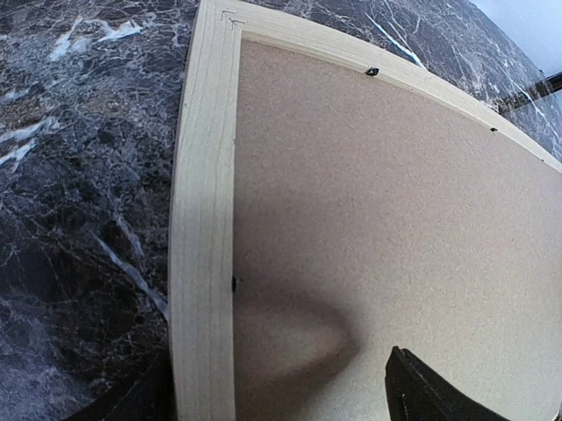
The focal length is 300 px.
Question: I need to line up with the brown backing board at 397,224. How far sideways? Use cm. Roughly is fine.
Answer: 6 centimetres to the right.

Question: What advance is still needed to bring the fingertips level with the brown backing board at 397,224? Use cm. Roughly is fine.
Answer: Roughly 6 centimetres.

Question: Homework: in the wrist camera image, how far above or below the gripper axis is the brown backing board at 397,224? Use cm. Roughly is fine.
Answer: 3 centimetres up.

